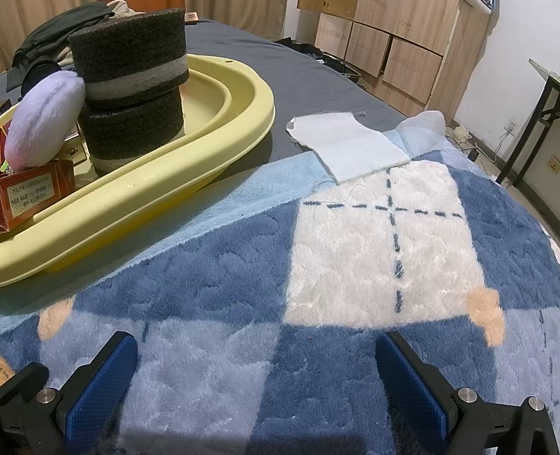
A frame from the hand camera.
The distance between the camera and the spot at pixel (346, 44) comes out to 1.6 m.
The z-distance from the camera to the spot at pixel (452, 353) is 0.1 m.
